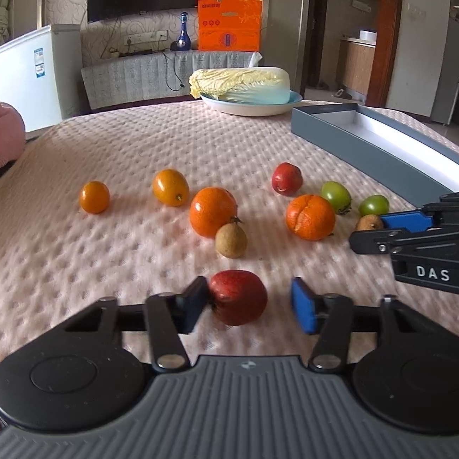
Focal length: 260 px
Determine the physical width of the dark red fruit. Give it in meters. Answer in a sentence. I'd put it at 0.030 m.
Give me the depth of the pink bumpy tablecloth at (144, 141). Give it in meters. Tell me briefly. Around 0.355 m.
